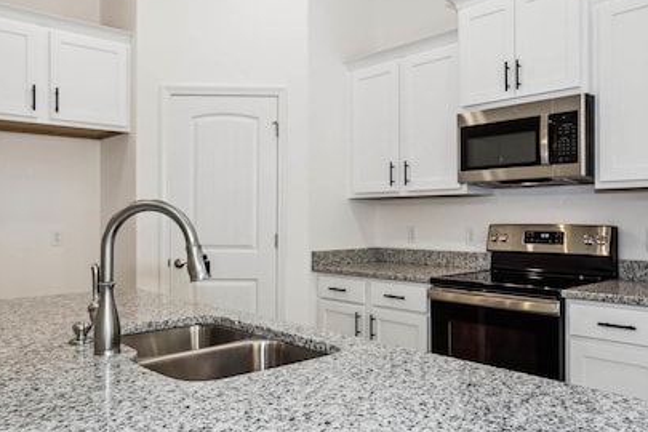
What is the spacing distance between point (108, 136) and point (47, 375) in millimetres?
3267

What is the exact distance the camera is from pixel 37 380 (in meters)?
1.14

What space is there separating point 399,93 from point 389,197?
67 centimetres

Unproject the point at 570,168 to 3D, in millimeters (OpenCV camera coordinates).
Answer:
(1150, -221, 2604)

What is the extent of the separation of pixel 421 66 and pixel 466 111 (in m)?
0.53

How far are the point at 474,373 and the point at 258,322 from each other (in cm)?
75

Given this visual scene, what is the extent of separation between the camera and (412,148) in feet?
11.5

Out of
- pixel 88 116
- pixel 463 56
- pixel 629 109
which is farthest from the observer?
pixel 88 116

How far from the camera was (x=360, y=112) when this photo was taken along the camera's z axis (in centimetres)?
387

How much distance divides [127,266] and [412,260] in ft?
6.15

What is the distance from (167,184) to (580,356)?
2.64 m

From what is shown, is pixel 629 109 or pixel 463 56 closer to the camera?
pixel 629 109

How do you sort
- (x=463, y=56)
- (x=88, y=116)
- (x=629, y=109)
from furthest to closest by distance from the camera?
(x=88, y=116), (x=463, y=56), (x=629, y=109)

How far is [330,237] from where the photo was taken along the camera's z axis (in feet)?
12.8

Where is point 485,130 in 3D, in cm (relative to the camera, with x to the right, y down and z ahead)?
(86, -45, 298)

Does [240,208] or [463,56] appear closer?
[463,56]

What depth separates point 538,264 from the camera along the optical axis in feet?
10.2

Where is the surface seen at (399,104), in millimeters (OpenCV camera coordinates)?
(476, -699, 3588)

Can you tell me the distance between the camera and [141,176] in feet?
12.4

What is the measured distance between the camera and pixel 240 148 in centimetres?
380

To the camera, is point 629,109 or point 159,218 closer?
point 629,109

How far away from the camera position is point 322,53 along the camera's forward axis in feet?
12.6

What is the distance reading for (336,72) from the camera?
3941 millimetres
